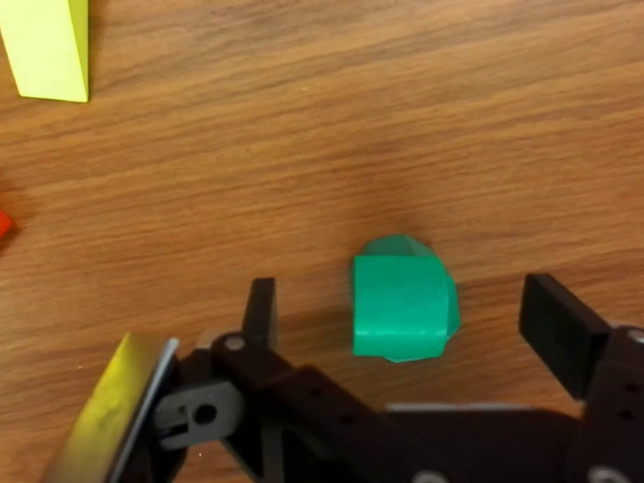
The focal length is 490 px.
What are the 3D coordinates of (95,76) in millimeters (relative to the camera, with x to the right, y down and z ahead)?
(-92, -67, 201)

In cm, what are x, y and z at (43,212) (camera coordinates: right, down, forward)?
(-12.2, -1.3, 21.6)

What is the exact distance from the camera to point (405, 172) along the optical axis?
7.95 inches

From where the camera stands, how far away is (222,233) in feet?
0.699

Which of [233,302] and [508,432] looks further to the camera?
[233,302]

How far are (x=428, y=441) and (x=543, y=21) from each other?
0.168m

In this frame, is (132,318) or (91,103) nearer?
(91,103)

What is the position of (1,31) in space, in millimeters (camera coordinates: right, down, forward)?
(-124, -81, 191)

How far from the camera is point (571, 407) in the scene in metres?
0.223

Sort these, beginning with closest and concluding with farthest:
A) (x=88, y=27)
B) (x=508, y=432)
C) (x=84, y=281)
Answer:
1. (x=508, y=432)
2. (x=88, y=27)
3. (x=84, y=281)

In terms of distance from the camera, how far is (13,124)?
20.8 cm

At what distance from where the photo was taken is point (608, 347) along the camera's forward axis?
115mm

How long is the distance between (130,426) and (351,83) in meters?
0.151

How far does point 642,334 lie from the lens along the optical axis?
0.393 ft

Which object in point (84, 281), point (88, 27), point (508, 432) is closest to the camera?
point (508, 432)

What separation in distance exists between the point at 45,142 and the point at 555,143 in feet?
0.690

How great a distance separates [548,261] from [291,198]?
0.111 meters

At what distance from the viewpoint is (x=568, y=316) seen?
0.138m

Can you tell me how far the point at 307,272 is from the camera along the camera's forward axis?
0.215m

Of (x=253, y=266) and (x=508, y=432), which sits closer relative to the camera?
(x=508, y=432)

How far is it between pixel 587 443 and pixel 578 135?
0.152 m

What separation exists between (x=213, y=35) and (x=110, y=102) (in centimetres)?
5.1

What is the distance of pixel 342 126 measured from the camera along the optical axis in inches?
7.84
